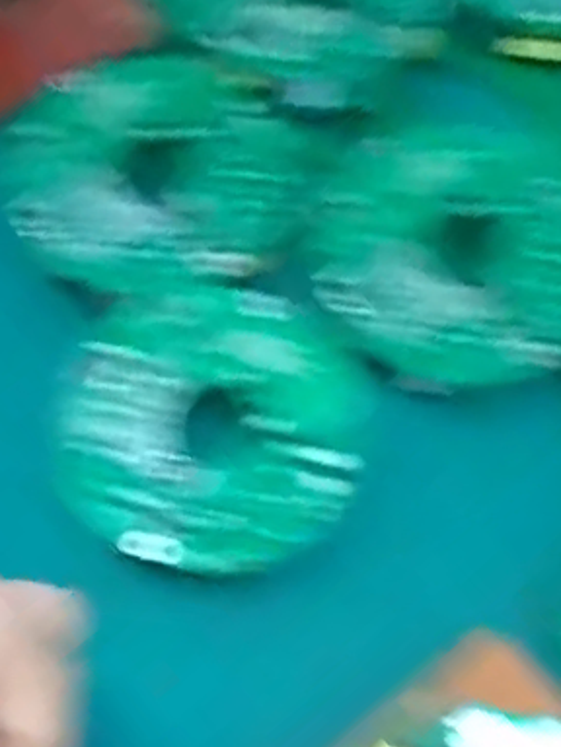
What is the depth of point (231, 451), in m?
0.250
